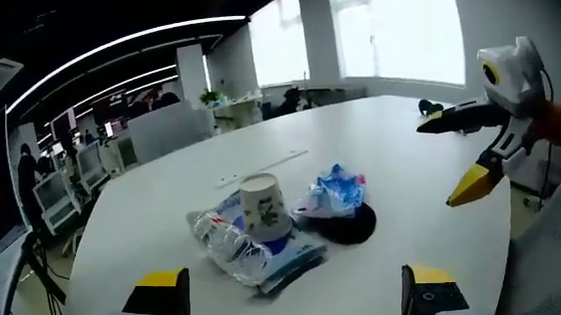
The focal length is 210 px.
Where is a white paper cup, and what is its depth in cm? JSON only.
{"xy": [265, 214], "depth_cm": 27.6}
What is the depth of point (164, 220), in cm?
39.6
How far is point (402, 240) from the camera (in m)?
0.263
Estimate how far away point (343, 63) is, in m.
2.533
